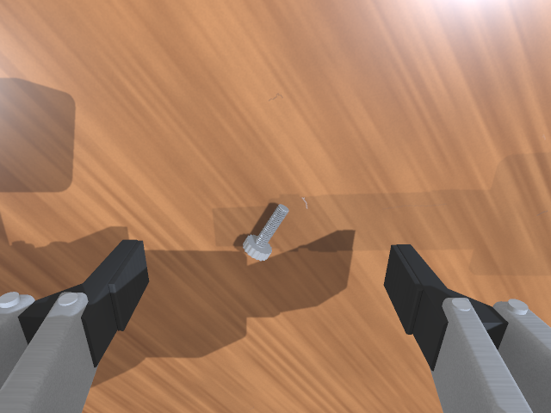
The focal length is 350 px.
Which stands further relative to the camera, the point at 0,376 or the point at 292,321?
the point at 292,321

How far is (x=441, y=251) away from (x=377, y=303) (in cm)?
3.8

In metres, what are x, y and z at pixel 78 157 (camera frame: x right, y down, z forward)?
(-0.075, -0.019, 0.134)

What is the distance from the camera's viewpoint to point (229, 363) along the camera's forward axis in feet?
0.61

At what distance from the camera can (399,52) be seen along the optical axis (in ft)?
0.39

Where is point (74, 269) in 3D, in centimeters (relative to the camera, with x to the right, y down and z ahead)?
(-9.0, 2.8, 15.7)

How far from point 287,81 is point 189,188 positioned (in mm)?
56

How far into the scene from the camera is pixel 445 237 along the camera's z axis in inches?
6.06

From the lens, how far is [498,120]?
131 mm

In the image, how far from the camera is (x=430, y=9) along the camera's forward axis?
4.51 inches

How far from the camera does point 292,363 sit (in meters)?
0.19

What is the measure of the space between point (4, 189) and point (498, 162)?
0.20 meters

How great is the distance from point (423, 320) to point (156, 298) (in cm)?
11.8

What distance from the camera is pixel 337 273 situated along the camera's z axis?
16.1 cm

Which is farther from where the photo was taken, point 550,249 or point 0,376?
point 550,249

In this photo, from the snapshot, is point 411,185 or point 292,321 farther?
point 292,321

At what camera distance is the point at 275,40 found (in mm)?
117
